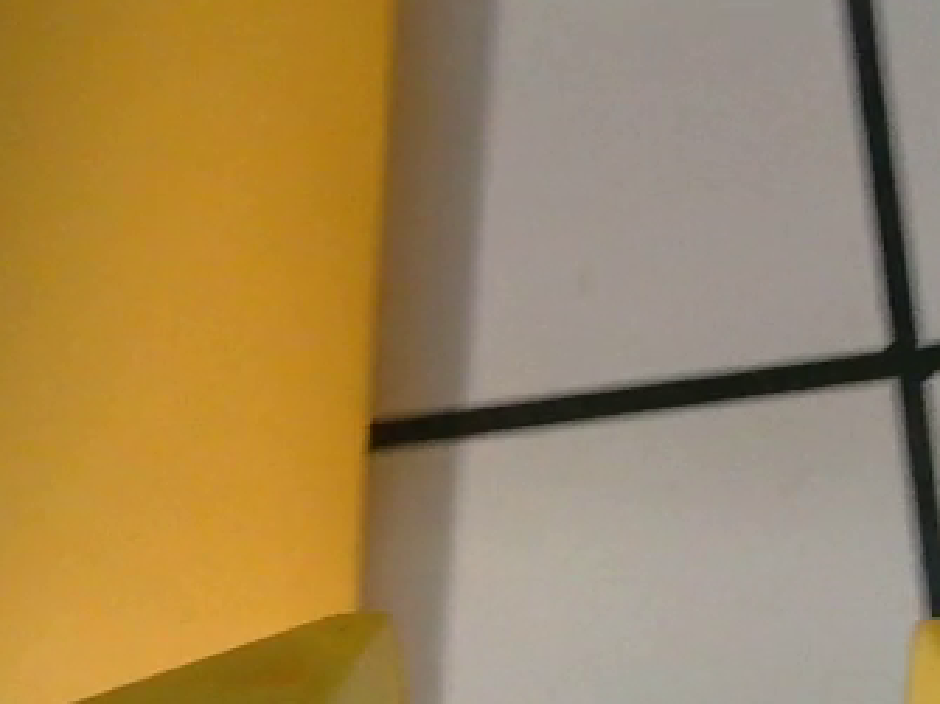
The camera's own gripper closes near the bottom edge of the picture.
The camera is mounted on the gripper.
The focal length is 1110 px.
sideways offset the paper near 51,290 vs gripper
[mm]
74 mm to the left
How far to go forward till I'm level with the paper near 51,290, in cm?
5.3 cm
